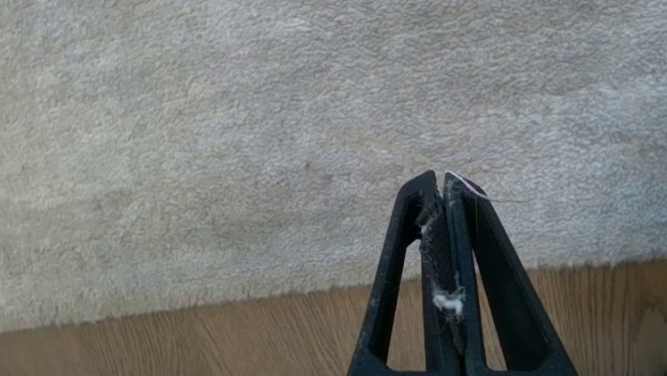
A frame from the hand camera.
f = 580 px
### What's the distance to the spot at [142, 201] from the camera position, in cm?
51.1 cm

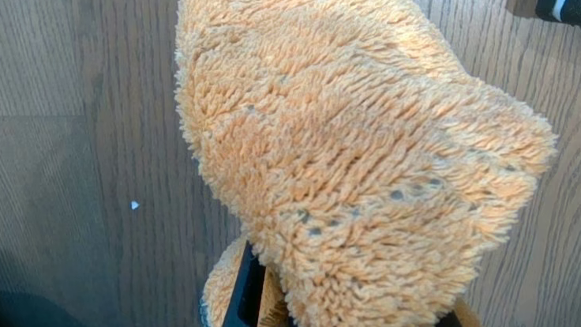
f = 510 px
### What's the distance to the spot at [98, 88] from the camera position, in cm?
41.0 cm

